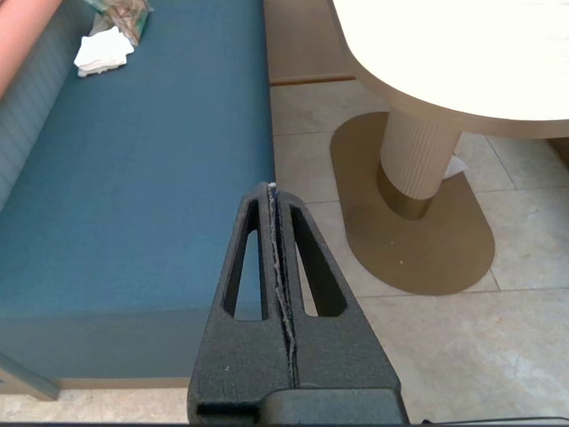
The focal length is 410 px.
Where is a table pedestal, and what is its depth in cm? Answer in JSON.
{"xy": [420, 236], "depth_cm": 113.4}
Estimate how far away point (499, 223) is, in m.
1.158
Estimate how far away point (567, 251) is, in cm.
107.7
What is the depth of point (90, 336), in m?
0.682
